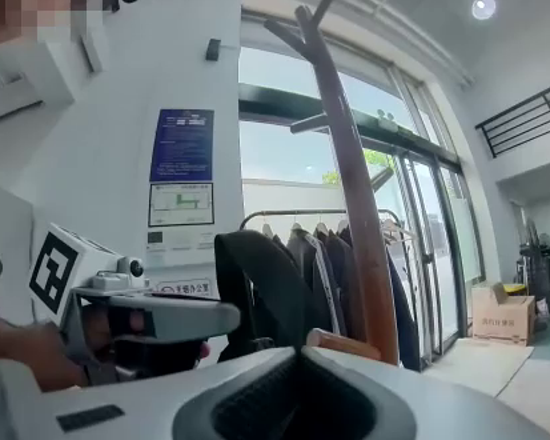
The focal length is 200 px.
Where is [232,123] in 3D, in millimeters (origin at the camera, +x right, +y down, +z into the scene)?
(-245, -546, 1108)

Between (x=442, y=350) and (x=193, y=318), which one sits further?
(x=442, y=350)

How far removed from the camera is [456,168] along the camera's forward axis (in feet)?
8.313

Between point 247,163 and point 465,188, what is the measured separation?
346.5cm

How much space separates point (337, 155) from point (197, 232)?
0.804 metres

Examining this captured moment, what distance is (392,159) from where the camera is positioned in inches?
78.76

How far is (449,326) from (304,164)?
2475mm

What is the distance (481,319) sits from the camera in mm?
1451

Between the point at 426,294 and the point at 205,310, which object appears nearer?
the point at 205,310

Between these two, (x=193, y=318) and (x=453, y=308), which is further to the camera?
(x=453, y=308)

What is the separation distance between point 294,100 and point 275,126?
0.295 meters

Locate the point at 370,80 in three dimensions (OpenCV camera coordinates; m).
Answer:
(1.369, -2.169, 2.598)

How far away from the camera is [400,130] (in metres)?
2.044

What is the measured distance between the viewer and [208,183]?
97.0cm

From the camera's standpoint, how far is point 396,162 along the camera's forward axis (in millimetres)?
1972

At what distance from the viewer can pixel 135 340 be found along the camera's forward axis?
122 mm

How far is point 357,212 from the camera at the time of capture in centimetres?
19.4
